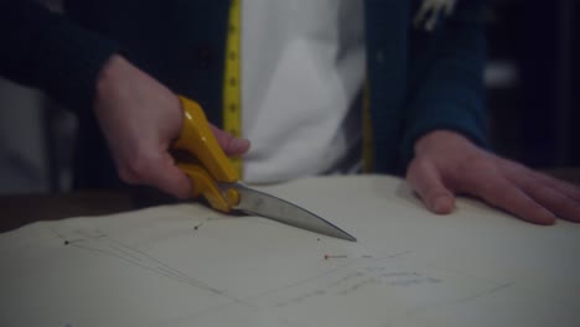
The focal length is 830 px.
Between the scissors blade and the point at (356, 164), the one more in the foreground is the scissors blade.
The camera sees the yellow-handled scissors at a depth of 83.2 cm.
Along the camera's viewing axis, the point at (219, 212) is 85.5 cm out.
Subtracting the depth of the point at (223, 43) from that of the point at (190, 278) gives -28.4 cm.
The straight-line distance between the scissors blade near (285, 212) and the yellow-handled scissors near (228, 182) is 7.1 cm.
